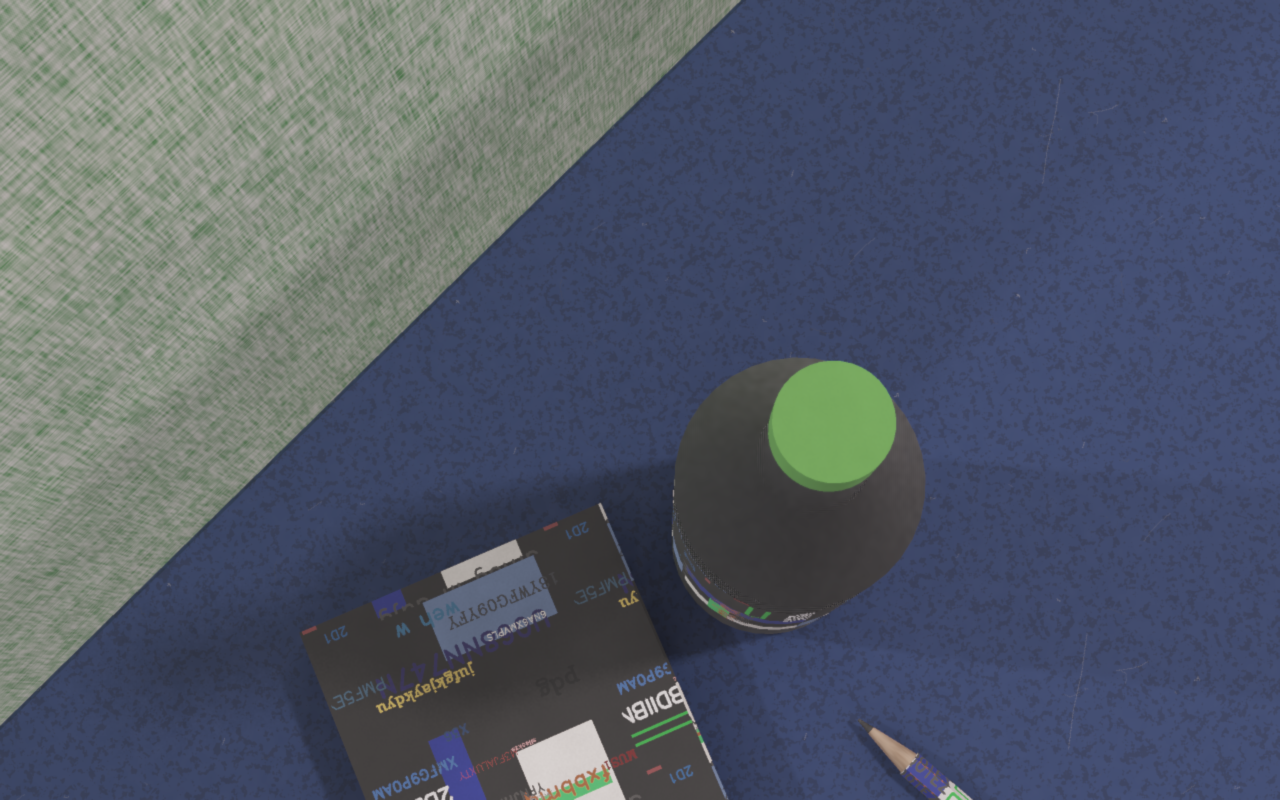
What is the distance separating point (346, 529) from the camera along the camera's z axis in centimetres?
75.1

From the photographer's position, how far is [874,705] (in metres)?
0.74

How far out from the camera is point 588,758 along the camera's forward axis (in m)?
0.71

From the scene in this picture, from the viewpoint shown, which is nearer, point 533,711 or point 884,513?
point 884,513

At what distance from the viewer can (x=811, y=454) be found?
451mm

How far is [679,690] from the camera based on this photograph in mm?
718

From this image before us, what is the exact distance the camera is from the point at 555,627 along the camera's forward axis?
721 millimetres

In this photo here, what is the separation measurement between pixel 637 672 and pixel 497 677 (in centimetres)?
5.4

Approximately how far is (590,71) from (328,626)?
61.1 cm

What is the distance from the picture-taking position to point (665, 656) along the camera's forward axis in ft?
2.36

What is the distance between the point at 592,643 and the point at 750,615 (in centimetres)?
10.2

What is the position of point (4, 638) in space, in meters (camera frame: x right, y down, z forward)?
(-0.402, 0.151, 1.181)

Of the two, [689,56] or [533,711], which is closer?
[533,711]

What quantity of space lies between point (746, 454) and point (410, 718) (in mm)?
252

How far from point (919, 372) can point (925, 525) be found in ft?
0.20

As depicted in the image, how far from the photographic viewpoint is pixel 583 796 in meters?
0.71

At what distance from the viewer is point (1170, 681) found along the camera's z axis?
73.7cm

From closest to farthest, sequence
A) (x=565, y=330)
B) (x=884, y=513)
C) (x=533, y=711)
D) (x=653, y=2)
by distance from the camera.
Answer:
(x=884, y=513) < (x=533, y=711) < (x=565, y=330) < (x=653, y=2)

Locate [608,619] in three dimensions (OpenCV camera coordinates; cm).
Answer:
(-1.2, 8.5, 72.2)

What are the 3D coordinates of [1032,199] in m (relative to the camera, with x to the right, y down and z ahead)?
(0.162, -0.083, 0.771)

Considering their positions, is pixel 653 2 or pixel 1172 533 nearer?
pixel 1172 533

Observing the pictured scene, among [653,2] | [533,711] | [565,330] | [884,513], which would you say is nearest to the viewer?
[884,513]

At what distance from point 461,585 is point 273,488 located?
3.61 inches
